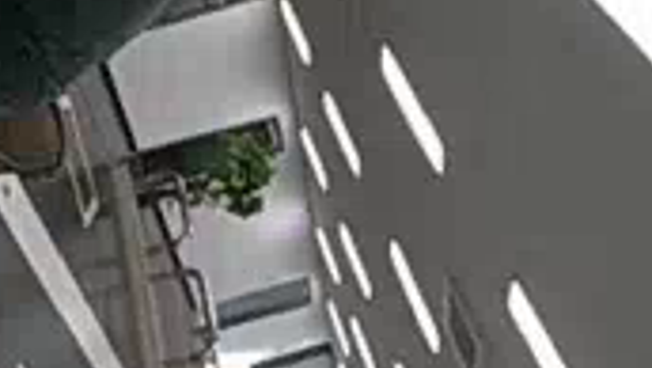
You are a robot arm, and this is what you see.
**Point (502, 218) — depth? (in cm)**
Approximately 493.4cm.

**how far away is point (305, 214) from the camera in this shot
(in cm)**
Approximately 825.5cm.

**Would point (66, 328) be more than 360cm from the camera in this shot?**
Yes.

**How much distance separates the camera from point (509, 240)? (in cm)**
Approximately 494.5cm.

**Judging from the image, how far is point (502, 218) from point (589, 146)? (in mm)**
Approximately 1335mm.

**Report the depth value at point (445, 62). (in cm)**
Approximately 523.5cm.

